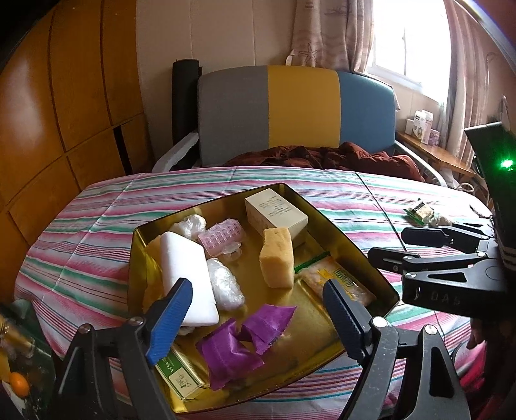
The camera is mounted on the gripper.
**Listing them left to right as the camera sees them, which should I name first, the yellow sponge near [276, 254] or the white foam block near [183, 258]?**
the white foam block

**If the photo is rotated 180 degrees, on which side of the yellow sponge does the white foam block near [183, 258] appear, right or left?**
right

